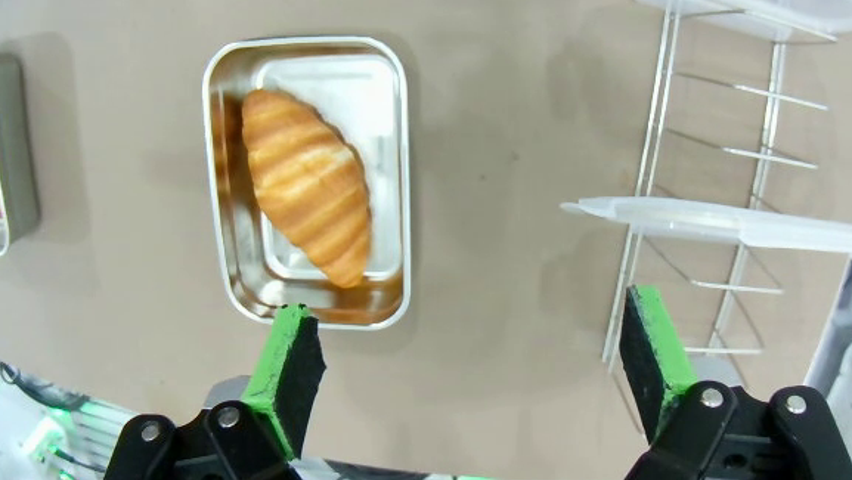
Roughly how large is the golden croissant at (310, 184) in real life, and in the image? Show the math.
Physical span ≈ 12.6 cm
Edge pixels: (242, 111), (368, 247)
Span in pixels = sqrt((368 - 242)^2 + (247 - 111)^2) = 185 px
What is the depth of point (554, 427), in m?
0.422
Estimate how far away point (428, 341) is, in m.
0.402
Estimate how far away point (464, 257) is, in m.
0.383
